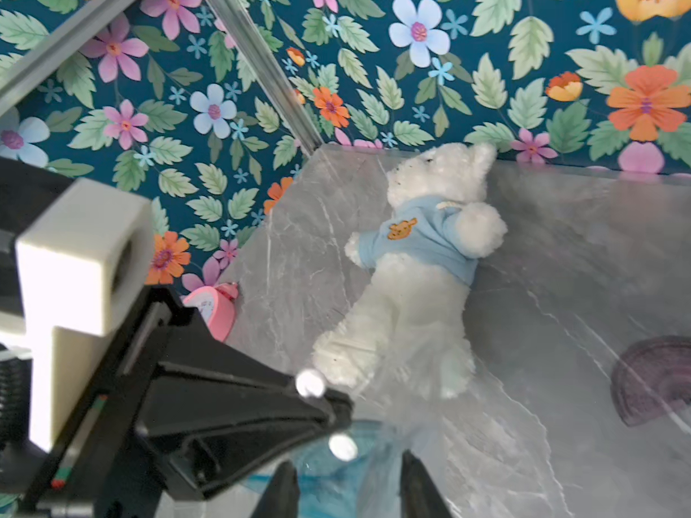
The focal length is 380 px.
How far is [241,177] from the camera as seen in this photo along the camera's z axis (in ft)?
2.554

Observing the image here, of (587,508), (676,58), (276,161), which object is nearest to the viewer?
(587,508)

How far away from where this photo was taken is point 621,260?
0.399 metres

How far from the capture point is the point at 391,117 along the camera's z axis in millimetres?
643

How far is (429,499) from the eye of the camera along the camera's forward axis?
0.077 metres

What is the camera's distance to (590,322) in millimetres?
379

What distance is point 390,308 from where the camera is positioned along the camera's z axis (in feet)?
1.350

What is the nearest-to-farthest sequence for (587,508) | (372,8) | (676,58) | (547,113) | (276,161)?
(587,508) → (676,58) → (547,113) → (372,8) → (276,161)

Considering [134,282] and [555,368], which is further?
[555,368]

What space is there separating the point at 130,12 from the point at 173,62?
0.273ft

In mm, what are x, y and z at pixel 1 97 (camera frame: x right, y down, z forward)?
(-443, -194, 480)

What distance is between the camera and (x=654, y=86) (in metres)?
0.382

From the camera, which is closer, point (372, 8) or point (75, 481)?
point (75, 481)

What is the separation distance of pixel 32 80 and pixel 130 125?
5.43 inches

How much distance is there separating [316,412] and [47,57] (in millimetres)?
607

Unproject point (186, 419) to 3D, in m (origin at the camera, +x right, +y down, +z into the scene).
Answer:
(-0.059, 0.056, 0.139)

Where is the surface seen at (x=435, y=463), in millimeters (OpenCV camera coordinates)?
(88, 186, 371)

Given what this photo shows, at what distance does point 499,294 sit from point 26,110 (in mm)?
674

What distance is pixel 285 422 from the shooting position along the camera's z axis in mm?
151

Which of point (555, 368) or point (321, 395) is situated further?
point (555, 368)

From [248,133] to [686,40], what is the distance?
65.4 cm

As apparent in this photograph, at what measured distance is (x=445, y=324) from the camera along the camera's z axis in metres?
0.351

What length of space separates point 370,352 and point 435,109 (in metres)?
0.366
